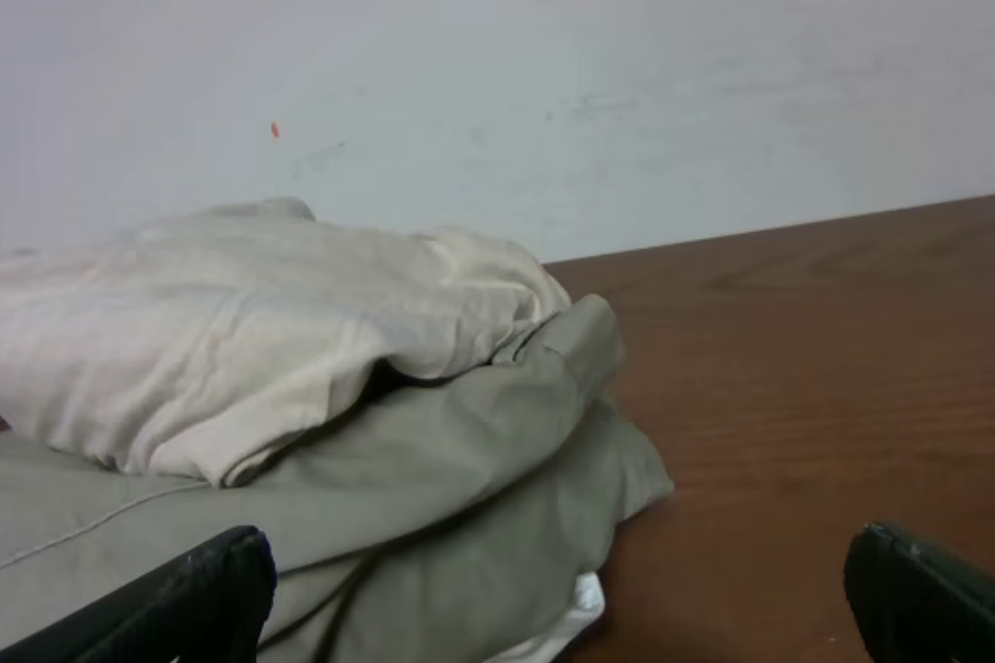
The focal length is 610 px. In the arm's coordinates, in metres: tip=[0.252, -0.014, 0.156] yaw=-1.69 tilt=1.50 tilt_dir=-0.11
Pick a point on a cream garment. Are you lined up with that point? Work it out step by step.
Cream garment: pixel (166, 347)
Going straight down, the gripper lands: below the image
Offset right in the image ≈ -0.120 m
Offset up in the image ≈ 0.093 m
Image right, in the arm's axes = (cos(yaw), sin(yaw)) = (cos(-1.69), sin(-1.69)) = (-0.119, -0.993)
Image up, in the arm's axes = (-sin(yaw), cos(yaw)) = (0.993, -0.119)
Move = offset right * image right + offset up * image up = -0.120 * (-0.119, -0.993) + 0.093 * (0.993, -0.119) = (0.107, 0.108) m
Goal = tip + move = (0.252, -0.014) + (0.107, 0.108) = (0.359, 0.094) m
Length of the move = sqrt(0.107^2 + 0.108^2) = 0.152 m
Lined up (within 0.02 m)? 0.152 >= 0.02, so no
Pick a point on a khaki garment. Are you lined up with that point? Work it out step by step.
Khaki garment: pixel (438, 511)
Going straight down, the gripper lands: below the image
Offset right in the image ≈ -0.042 m
Offset up in the image ≈ 0.068 m
Image right, in the arm's axes = (cos(yaw), sin(yaw)) = (cos(-1.69), sin(-1.69)) = (-0.119, -0.993)
Image up, in the arm's axes = (-sin(yaw), cos(yaw)) = (0.993, -0.119)
Move = offset right * image right + offset up * image up = -0.042 * (-0.119, -0.993) + 0.068 * (0.993, -0.119) = (0.073, 0.034) m
Goal = tip + move = (0.252, -0.014) + (0.073, 0.034) = (0.325, 0.020) m
Length of the move = sqrt(0.073^2 + 0.034^2) = 0.081 m
Lined up (within 0.02 m)? 0.081 >= 0.02, so no
